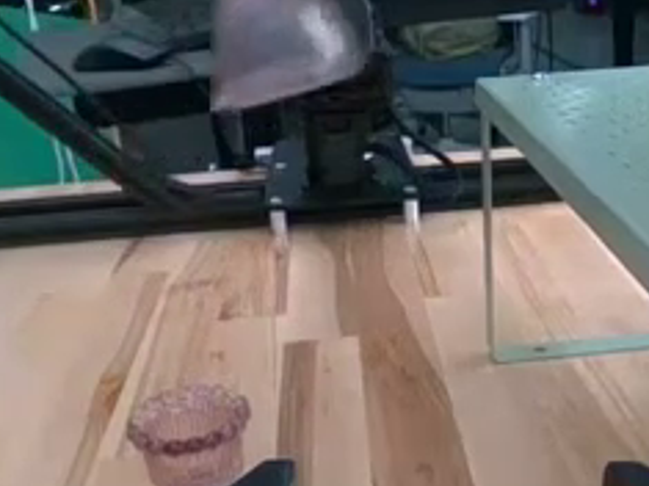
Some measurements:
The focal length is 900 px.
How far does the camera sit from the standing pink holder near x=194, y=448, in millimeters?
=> Maybe 271 mm.
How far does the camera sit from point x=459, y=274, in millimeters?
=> Maybe 611 mm.
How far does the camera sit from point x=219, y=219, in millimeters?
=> Maybe 752 mm.
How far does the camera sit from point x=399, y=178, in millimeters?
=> Maybe 743 mm.
